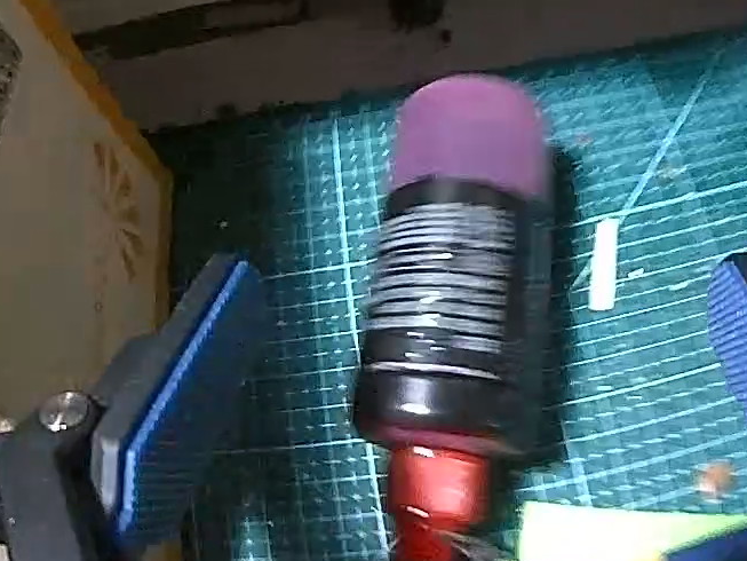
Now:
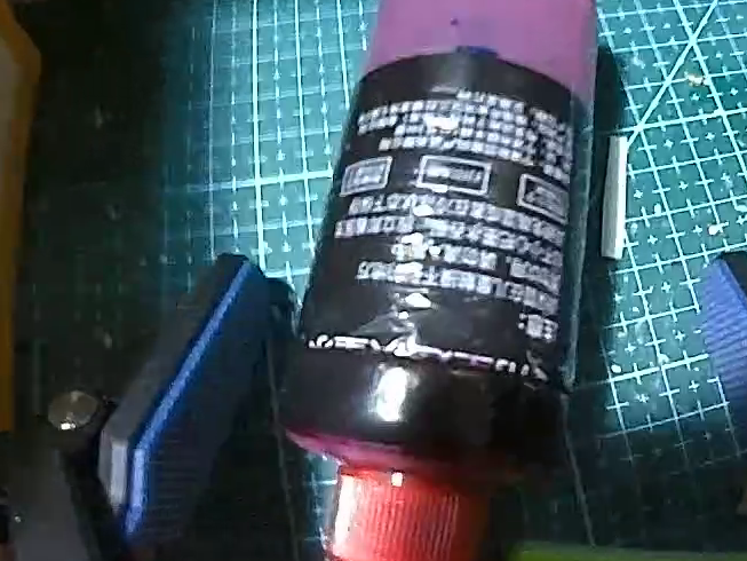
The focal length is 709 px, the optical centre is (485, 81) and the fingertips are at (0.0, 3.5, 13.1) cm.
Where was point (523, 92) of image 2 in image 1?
[491, 201]
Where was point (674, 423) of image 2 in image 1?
[652, 425]
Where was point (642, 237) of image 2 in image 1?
[626, 293]
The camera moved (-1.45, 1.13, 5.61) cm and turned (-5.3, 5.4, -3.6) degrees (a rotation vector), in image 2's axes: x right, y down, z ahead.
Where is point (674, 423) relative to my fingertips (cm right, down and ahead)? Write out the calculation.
Same point in image 1: (652, 425)
Lens distortion: large, but it mostly cancels out here
Corrected for the turn = (652, 425) rotated by (5.3, -5.4, 3.6) degrees = (559, 350)
Shift in x = 559 - 674 = -115 px
Pixels from centre = 559 - 485 = 74 px
Depth = (focal length * move right - pixels from centre * move ahead) / shift = (709 * (-1.45) - 74 * 5.61) / (-115) = (-1028.05 - 415.14) / (-115) = -1443.19 / (-115) = 12.5 cm
Right of the camera ≈ 3.7 cm
Down from the camera ≈ 6.7 cm
Offset = (right, down, depth) - fingertips = (3.7, 6.7, 12.5) - (0.0, 3.5, 13.1) = (3.7, 3.2, -0.6) cm
Between the fingers? no
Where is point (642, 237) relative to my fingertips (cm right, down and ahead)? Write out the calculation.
Same point in image 1: (626, 293)
Lens distortion: small
Corrected for the turn = (626, 293) rotated by (5.3, -5.4, 3.6) degrees = (544, 227)
Shift in x = 544 - 642 = -98 px
Pixels from centre = 544 - 485 = 59 px
Depth = (focal length * move right - pixels from centre * move ahead) / shift = (709 * (-1.45) - 59 * 5.61) / (-98) = (-1028.05 - 330.99) / (-98) = -1359.04 / (-98) = 13.9 cm
Right of the camera ≈ 3.2 cm
Down from the camera ≈ 3.2 cm
Offset = (right, down, depth) - fingertips = (3.2, 3.2, 13.9) - (0.0, 3.5, 13.1) = (3.2, -0.3, 0.8) cm
Between the fingers? maybe
